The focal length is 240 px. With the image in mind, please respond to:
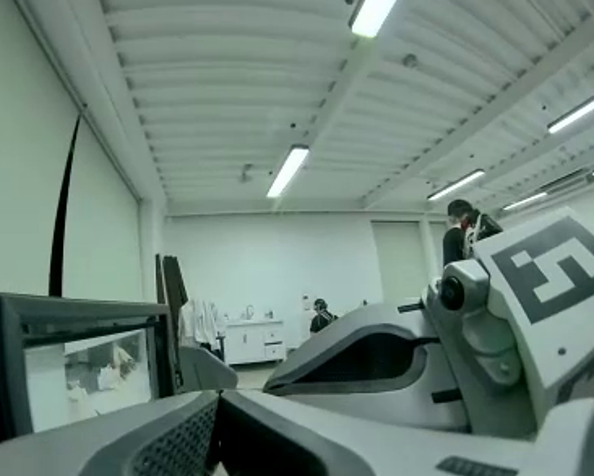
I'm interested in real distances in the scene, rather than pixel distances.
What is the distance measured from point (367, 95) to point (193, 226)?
124.41 inches

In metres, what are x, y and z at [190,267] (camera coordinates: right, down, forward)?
(-1.706, 0.459, 3.697)

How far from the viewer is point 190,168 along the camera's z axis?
10.174 ft

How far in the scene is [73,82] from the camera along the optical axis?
3.595 feet

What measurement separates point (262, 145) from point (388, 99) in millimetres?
1514

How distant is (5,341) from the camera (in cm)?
7.3

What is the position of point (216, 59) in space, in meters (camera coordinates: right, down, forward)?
(-0.539, -1.455, 1.707)

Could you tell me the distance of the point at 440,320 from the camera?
12.8cm

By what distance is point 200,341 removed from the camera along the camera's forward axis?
2478 millimetres

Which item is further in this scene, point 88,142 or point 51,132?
point 88,142

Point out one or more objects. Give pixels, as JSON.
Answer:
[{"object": "ribbed ceiling", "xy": [190, 2]}]

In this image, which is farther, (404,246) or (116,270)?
(404,246)

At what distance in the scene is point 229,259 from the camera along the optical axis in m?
3.987

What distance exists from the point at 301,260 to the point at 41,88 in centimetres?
412.8

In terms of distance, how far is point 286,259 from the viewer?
4356mm

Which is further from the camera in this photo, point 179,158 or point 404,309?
point 179,158

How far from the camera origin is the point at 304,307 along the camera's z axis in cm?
418.0

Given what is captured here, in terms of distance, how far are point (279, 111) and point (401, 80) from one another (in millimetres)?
1249
